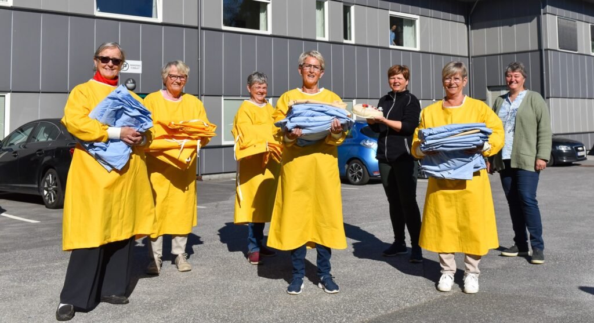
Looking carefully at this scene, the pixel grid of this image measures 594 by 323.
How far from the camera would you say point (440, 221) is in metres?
5.08

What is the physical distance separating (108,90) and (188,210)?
1.62 meters

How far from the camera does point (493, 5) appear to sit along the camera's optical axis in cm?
2411

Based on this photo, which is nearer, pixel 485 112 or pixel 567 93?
pixel 485 112

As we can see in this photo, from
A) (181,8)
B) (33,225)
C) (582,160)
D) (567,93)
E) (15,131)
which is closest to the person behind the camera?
(33,225)

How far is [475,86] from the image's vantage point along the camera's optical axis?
25.0 meters

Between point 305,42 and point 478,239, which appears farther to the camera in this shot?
point 305,42

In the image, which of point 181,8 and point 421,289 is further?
point 181,8

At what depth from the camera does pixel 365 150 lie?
14.2 m

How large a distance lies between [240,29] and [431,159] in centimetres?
1287

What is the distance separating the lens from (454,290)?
16.6 feet

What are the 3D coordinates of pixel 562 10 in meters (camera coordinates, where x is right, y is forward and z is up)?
(10.74, 23.92, 6.11)

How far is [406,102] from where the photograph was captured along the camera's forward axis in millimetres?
6188

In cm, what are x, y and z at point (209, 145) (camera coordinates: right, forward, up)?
(-243, 1647, 45)

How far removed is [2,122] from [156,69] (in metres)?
3.94

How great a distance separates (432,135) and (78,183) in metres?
2.82

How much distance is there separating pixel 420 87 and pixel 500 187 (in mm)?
9547

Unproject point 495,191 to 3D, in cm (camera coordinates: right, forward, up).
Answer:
(428, 1280, -64)

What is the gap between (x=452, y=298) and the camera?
4793mm

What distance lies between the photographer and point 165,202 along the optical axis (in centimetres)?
571

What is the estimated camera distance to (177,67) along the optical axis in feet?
18.6

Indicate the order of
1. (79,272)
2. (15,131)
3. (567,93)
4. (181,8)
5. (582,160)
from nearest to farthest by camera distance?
(79,272)
(15,131)
(181,8)
(582,160)
(567,93)

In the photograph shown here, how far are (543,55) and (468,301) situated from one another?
20.7 m
